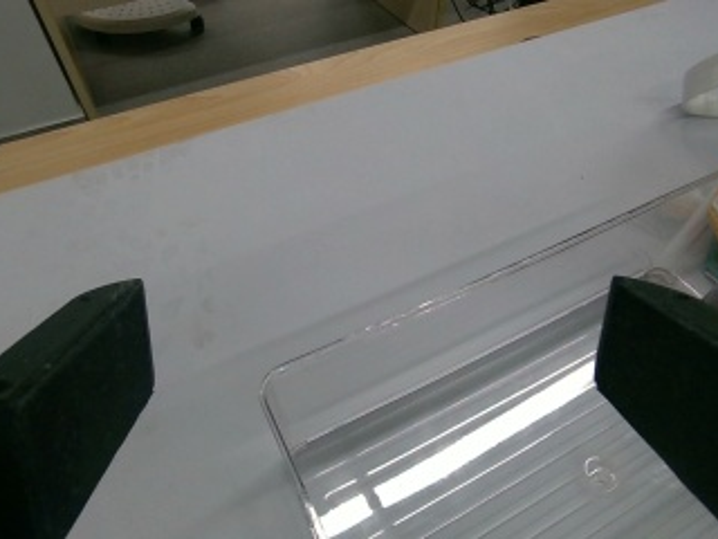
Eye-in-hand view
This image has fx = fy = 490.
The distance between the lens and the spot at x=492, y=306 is 0.29 m.
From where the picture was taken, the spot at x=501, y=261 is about 0.31 m away.
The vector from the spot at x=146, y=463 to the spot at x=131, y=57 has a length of 1.75 m.
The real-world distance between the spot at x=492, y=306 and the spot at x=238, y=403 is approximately 0.15 m.
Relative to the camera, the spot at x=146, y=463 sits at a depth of 0.22 m.
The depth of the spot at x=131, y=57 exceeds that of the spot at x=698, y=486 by 1.53 m.
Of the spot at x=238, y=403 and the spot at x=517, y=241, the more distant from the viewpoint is the spot at x=517, y=241.
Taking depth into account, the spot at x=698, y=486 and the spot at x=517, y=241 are 0.25 m apart.
